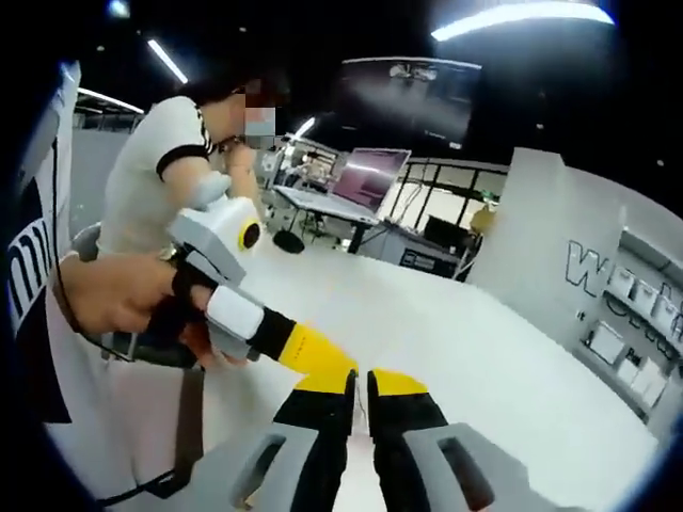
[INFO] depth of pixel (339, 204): 76.3 cm.
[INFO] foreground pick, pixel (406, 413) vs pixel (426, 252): Pixel (406, 413).
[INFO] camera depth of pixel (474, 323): 53.2 cm.
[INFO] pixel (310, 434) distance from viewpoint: 5.1 cm.
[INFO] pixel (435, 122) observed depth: 54.0 cm.
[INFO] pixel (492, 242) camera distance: 248.3 cm.
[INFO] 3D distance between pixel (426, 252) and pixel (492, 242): 95.6 cm.
